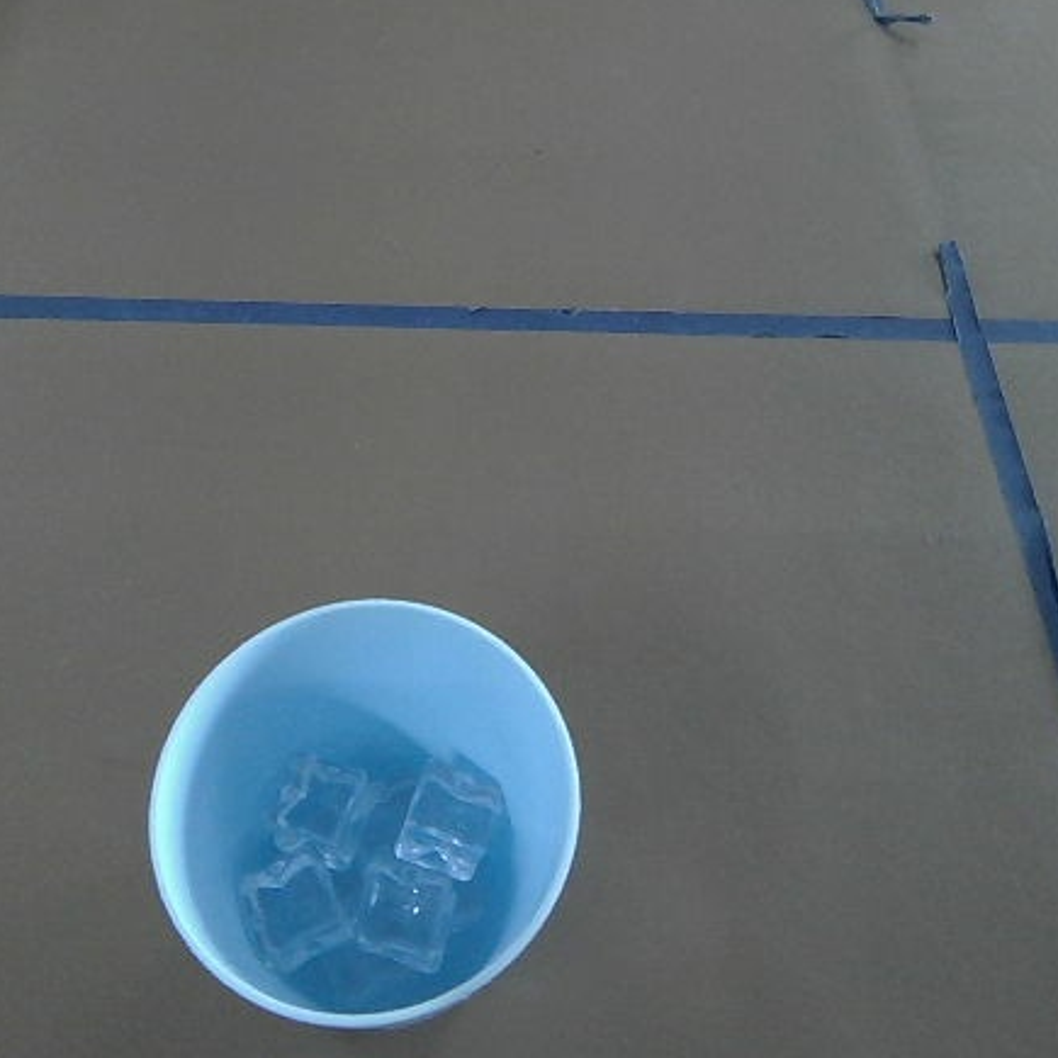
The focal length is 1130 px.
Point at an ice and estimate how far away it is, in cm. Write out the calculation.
Position in the image: (456, 803)
Endpoints: (435, 869), (473, 764)
Size in the image = sqrt((473 - 435)^2 + (869 - 764)^2) = 112 px
Actual size ≈ 2.4 cm
Depth = focal length * actual size / size in the image = 1130 * 2.4 / 112 = 24.2 cm
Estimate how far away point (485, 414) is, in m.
0.354
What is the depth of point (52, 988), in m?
0.261
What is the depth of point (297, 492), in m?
0.336
